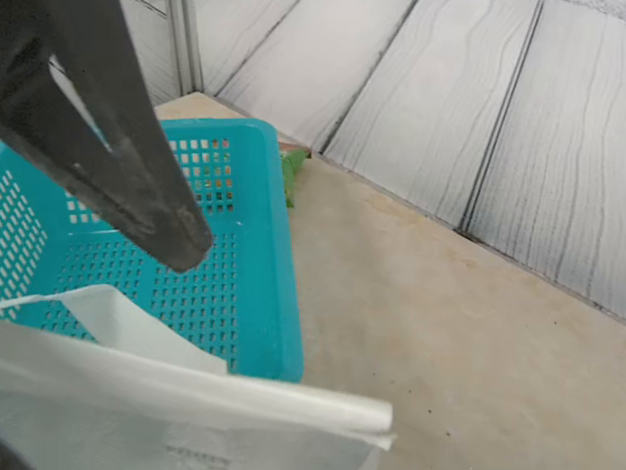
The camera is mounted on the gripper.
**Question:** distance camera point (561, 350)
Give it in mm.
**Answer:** 505 mm

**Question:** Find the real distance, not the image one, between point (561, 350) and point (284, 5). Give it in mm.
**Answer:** 479 mm

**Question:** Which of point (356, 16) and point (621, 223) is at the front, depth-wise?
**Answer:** point (621, 223)

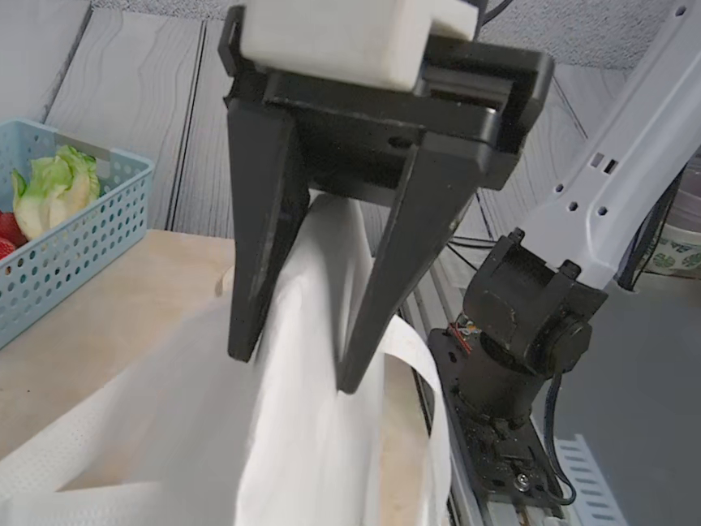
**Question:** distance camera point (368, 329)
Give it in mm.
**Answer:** 174 mm

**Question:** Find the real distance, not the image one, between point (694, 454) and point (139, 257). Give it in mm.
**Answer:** 557 mm

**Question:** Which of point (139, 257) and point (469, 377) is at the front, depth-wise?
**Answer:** point (469, 377)

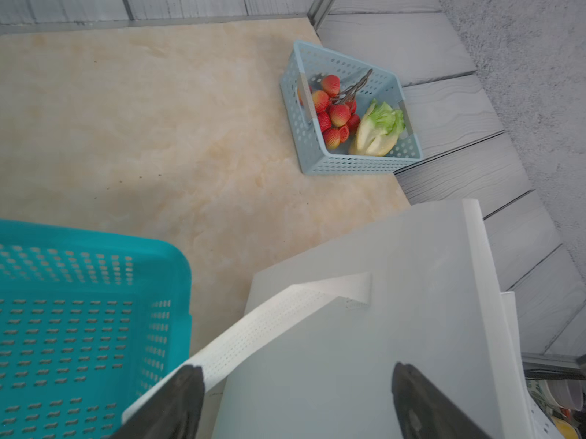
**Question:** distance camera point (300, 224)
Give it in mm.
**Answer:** 434 mm

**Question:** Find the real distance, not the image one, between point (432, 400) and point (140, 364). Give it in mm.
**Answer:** 286 mm

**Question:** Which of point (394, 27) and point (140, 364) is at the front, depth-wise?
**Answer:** point (140, 364)

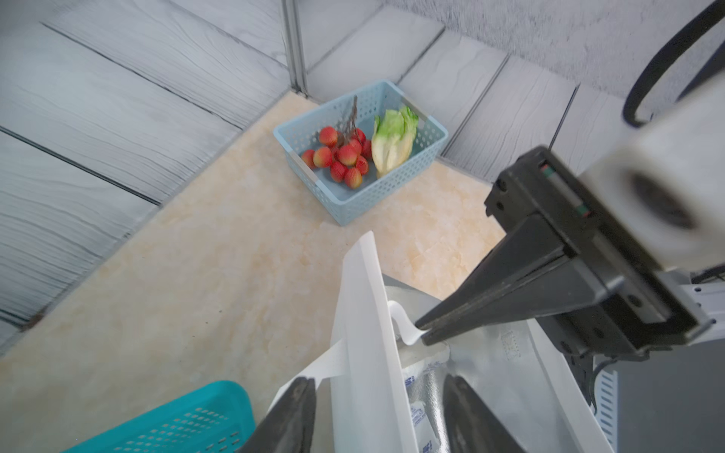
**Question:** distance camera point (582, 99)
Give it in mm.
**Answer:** 453 mm

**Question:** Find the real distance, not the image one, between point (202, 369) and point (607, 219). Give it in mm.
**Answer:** 458 mm

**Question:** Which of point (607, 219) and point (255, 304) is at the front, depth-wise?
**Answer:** point (607, 219)

